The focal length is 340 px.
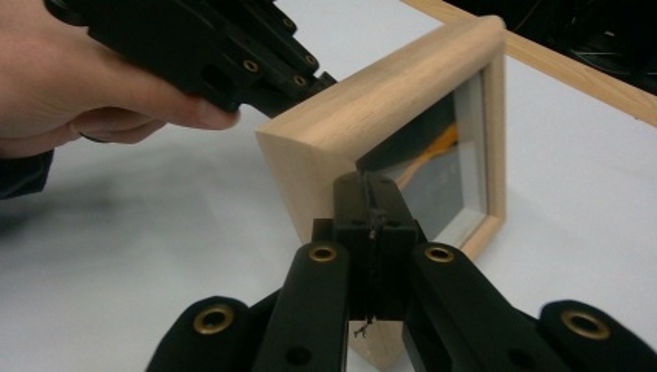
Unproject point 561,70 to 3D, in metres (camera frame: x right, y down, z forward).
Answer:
(0.271, -0.133, 0.387)

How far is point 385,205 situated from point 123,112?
129 millimetres

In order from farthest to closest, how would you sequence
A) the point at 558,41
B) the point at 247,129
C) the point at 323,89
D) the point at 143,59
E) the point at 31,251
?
the point at 558,41 > the point at 247,129 > the point at 31,251 > the point at 323,89 > the point at 143,59

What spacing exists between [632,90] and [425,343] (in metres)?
0.447

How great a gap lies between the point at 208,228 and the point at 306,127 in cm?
15.1

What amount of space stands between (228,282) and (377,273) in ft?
0.449

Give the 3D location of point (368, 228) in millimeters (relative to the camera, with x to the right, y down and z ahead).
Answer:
(9, 10, 75)

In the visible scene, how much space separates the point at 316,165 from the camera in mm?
90

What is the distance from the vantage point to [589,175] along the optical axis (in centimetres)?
24.9

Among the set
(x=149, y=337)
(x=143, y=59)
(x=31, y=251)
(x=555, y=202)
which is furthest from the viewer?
(x=555, y=202)

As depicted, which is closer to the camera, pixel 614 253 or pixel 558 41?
pixel 614 253

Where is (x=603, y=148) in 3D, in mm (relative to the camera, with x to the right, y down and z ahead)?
(222, -30, 270)

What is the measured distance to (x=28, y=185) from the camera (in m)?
0.181

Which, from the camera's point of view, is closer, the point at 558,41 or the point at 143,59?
the point at 143,59

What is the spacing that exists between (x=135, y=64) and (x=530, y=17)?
5.149 ft

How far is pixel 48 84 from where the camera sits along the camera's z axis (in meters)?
0.121

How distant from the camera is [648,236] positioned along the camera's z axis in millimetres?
214

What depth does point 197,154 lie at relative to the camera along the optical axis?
10.27 inches

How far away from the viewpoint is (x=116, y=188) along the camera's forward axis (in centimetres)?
23.8

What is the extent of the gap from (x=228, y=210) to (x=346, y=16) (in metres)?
0.322

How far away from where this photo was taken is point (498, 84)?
16.6 cm

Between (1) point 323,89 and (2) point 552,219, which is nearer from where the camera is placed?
(1) point 323,89

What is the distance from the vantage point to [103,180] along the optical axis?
0.243 meters
